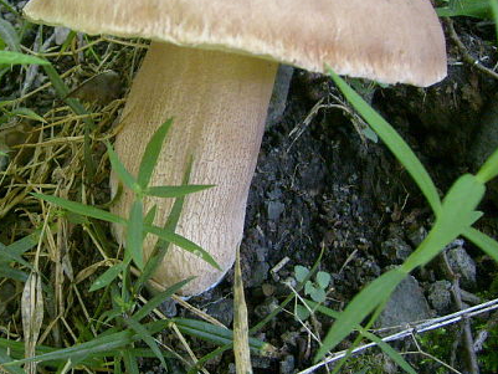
Query: How broad is the mushroom stem at pixel (200, 138), in cm? Just the number.
Result: 4.6
Query: What's the distance from my viewpoint to the mushroom stem at pixel (200, 138), in cm? Just the number.
Result: 23.3
Query: Let me know the length of the mushroom stem at pixel (200, 138). (Unit: cm) Just the number.
Result: 7.9
